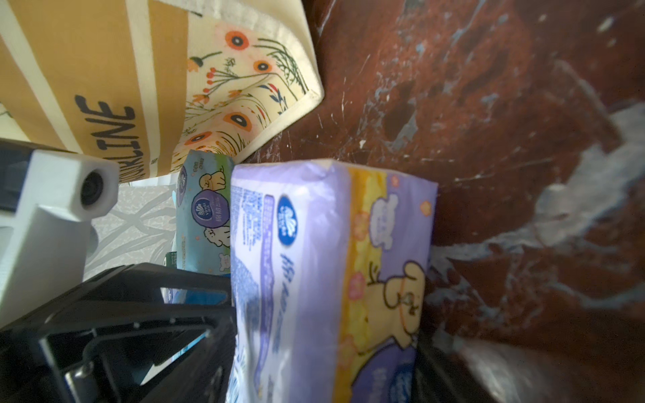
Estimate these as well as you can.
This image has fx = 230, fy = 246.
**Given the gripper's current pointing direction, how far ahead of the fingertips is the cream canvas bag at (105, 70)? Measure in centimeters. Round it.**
9 centimeters

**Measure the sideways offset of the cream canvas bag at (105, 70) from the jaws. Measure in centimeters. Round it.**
12 centimeters left

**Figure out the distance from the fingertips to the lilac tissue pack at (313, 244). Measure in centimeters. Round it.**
5 centimeters

